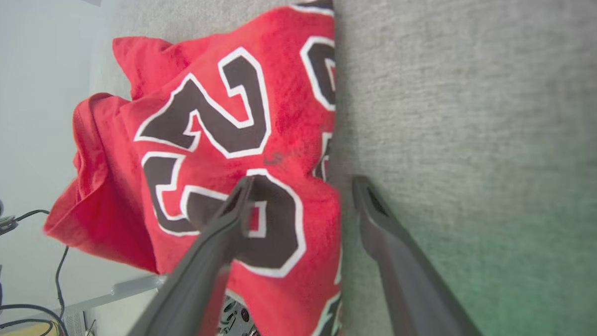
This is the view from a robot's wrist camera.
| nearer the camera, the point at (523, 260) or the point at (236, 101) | The point at (523, 260) |
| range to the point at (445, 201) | 0.08 m |
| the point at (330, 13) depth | 0.09 m |
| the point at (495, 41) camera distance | 0.06 m |
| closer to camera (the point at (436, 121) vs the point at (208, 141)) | The point at (436, 121) |
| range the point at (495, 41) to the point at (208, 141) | 0.11 m |
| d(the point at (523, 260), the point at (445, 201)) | 0.03 m |
